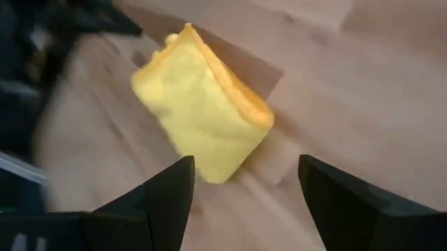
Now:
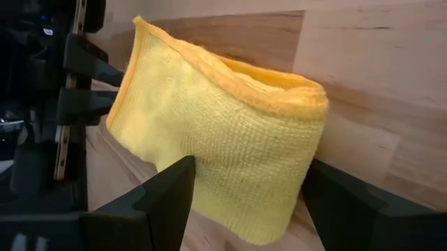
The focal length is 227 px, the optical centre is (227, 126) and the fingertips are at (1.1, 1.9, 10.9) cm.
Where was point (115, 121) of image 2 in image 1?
[141, 78]
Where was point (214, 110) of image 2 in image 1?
[219, 105]
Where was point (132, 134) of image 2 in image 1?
[148, 91]
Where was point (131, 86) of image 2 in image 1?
[163, 61]
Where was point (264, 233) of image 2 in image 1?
[215, 176]
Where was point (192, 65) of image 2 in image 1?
[213, 72]
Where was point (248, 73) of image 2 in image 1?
[243, 90]
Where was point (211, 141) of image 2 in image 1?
[210, 120]
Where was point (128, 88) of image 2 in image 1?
[160, 62]
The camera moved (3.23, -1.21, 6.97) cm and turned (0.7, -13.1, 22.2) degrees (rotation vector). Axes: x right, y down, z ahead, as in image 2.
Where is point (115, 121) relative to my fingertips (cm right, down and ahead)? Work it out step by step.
Match in image 1: (141, 78)
Lens distortion: small
Corrected for the turn = (141, 78) rotated by (-0.7, 13.1, -22.2) degrees = (185, 108)
Shift in x = 185 − 115 = 70 px
Pixels from centre = 185 − 227 = -42 px
Depth = (focal length × move right − pixels from centre × move ahead) ÷ shift = (227 × 3.23 − (-42) × 6.97) ÷ 70 = (733.21 − (-292.74)) ÷ 70 = 1025.95 ÷ 70 = 14.7 cm
Right of the camera = (x − centre x) × depth ÷ focal length = (115 − 227) × 14.7 ÷ 227 = -7.3 cm
Down from the camera = (y − centre y) × depth ÷ focal length = (121 − 126) × 14.7 ÷ 227 = -0.3 cm
Offset = (right, down, depth) − fingertips = (-7.3, -0.3, 14.7) − (1.1, 1.9, 10.9) = (-8.4, -2.2, 3.8) cm
Would the fingertips close on that exact spot? no
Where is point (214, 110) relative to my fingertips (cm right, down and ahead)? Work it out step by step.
Match in image 1: (219, 105)
Lens distortion: small
Corrected for the turn = (219, 105) rotated by (-0.7, 13.1, -22.2) degrees = (263, 102)
Shift in x = 263 − 214 = 49 px
Pixels from centre = 263 − 227 = 36 px
Depth = (focal length × move right − pixels from centre × move ahead) ÷ shift = (227 × 3.23 − 36 × 6.97) ÷ 49 = (733.21 − 250.92) ÷ 49 = 482.29 ÷ 49 = 9.8 cm
Right of the camera = (x − centre x) × depth ÷ focal length = (214 − 227) × 9.8 ÷ 227 = -0.6 cm
Down from the camera = (y − centre y) × depth ÷ focal length = (110 − 126) × 9.8 ÷ 227 = -0.7 cm
Offset = (right, down, depth) − fingertips = (-0.6, -0.7, 9.8) − (1.1, 1.9, 10.9) = (-1.7, -2.6, -1.1) cm
Would the fingertips close on that exact spot? no
